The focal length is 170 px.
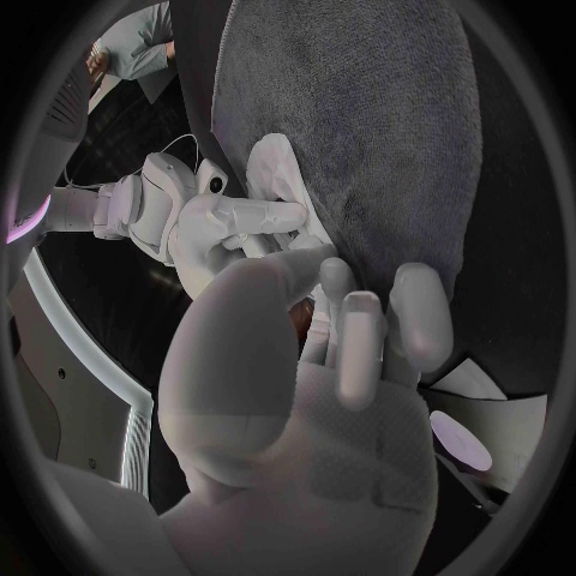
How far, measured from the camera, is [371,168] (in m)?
0.063

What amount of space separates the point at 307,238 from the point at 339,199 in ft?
0.185

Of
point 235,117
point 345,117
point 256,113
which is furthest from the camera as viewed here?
point 235,117

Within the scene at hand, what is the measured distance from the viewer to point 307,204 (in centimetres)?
12.3

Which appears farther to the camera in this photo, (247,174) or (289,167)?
(247,174)

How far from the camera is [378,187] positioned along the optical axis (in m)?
0.066

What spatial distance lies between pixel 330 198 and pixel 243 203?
69 millimetres

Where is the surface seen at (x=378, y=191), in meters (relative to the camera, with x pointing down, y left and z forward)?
(-0.039, -0.044, 0.067)

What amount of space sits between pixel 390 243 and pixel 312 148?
6.5 centimetres

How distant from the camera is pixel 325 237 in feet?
0.430

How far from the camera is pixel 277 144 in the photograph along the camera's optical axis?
4.17 inches

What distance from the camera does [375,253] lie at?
94 mm

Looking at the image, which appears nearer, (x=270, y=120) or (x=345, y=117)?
(x=345, y=117)

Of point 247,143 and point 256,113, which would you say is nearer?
point 256,113

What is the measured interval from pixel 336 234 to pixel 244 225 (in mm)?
74

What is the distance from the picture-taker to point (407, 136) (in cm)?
4.0

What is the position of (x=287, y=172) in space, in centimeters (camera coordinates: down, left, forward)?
(-7.5, 0.1, 11.8)

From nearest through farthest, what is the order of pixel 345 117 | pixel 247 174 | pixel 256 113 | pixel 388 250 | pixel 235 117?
pixel 345 117, pixel 388 250, pixel 256 113, pixel 235 117, pixel 247 174

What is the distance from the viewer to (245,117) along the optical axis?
118 millimetres

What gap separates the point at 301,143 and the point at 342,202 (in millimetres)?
41

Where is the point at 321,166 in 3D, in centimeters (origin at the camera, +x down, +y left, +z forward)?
(-6.2, -2.0, 9.0)

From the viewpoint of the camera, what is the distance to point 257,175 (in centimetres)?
16.4
